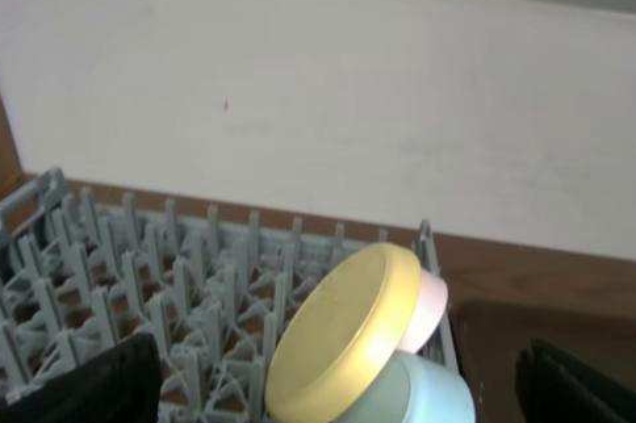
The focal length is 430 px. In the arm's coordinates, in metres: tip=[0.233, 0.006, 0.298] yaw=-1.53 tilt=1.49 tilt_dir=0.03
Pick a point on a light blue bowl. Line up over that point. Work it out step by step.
Light blue bowl: at (414, 407)
Where the gripper would land: below the image
Gap right in the image ~ 0.076 m
Gap up in the image ~ 0.117 m
Image right, in the arm's axes = (cos(yaw), sin(yaw)) = (cos(-1.53), sin(-1.53)) = (0.041, -0.999)
Image up, in the arm's axes = (-sin(yaw), cos(yaw)) = (0.999, 0.041)
Move = gap right * image right + gap up * image up = 0.076 * (0.041, -0.999) + 0.117 * (0.999, 0.041) = (0.120, -0.071) m
Target = tip + move = (0.233, 0.006) + (0.120, -0.071) = (0.353, -0.065) m
Distance to move = sqrt(0.120**2 + (-0.071)**2) = 0.139 m
Lined up to begin with (within 0.02 m)? 0.139 >= 0.02, so no
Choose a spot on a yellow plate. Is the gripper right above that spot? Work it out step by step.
Yellow plate: at (347, 326)
Where the gripper would land: below the image
Gap right in the image ~ 0.027 m
Gap up in the image ~ 0.163 m
Image right, in the arm's axes = (cos(yaw), sin(yaw)) = (cos(-1.53), sin(-1.53)) = (0.041, -0.999)
Image up, in the arm's axes = (-sin(yaw), cos(yaw)) = (0.999, 0.041)
Move = gap right * image right + gap up * image up = 0.027 * (0.041, -0.999) + 0.163 * (0.999, 0.041) = (0.164, -0.020) m
Target = tip + move = (0.233, 0.006) + (0.164, -0.020) = (0.397, -0.014) m
Distance to move = sqrt(0.164**2 + (-0.020)**2) = 0.165 m
Lined up (within 0.02 m)? 0.165 >= 0.02, so no
